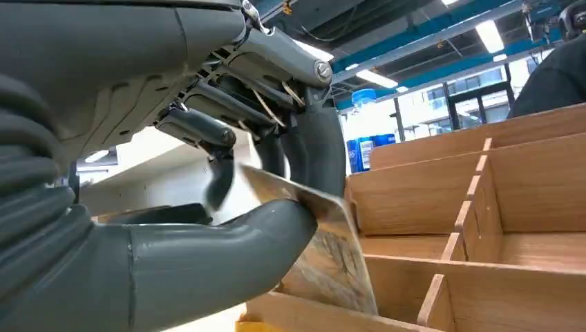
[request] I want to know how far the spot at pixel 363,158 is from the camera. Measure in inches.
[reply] About 13.1 in.
